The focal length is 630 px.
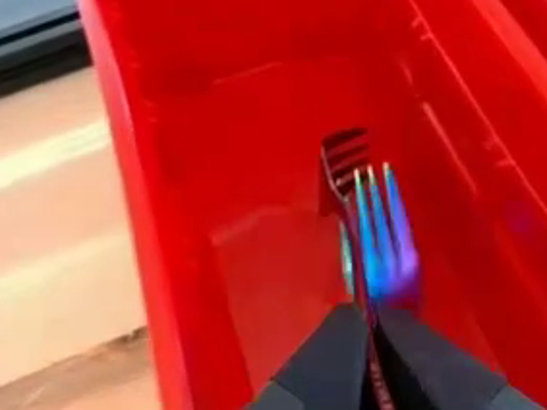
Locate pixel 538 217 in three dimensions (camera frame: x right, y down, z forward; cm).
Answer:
(6.2, 0.3, 14.3)

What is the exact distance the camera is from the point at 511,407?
6.7 centimetres

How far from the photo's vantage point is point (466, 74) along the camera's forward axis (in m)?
0.164

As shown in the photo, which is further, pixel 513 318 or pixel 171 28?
pixel 171 28

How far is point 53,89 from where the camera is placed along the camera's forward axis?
0.969 feet

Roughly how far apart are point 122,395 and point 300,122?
0.117 metres

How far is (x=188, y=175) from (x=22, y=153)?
88 millimetres

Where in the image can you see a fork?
[372,234]

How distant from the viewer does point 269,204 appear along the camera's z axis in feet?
0.730

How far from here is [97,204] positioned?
0.254 metres

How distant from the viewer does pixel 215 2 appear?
23.7 centimetres

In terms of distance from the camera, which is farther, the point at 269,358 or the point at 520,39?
the point at 269,358

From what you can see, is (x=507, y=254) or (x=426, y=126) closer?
(x=507, y=254)

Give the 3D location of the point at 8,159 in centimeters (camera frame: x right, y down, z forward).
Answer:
(-11.3, -1.9, 27.2)

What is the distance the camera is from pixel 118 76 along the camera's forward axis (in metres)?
0.140

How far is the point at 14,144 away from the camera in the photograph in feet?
0.911

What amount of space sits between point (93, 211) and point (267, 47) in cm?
9.5

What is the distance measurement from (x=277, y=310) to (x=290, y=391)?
0.128 meters
